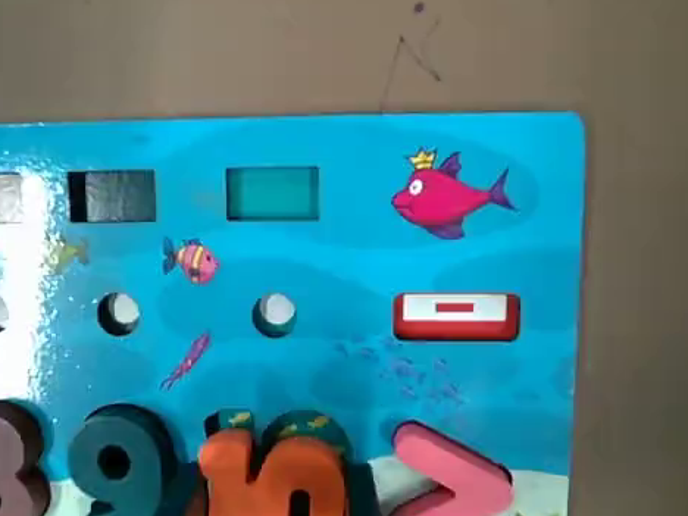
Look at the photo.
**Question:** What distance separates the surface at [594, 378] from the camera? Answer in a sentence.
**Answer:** That's 15.7 cm.

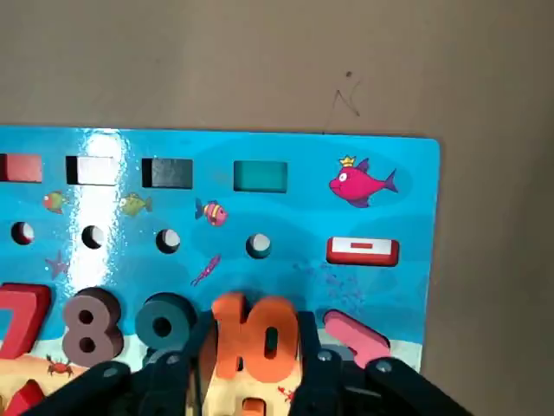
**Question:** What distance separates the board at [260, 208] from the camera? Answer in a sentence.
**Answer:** That's 15.6 cm.

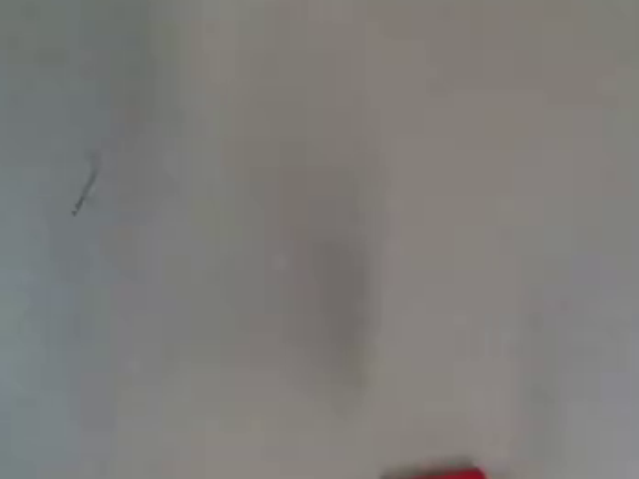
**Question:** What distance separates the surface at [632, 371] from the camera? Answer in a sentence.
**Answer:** That's 22.6 cm.

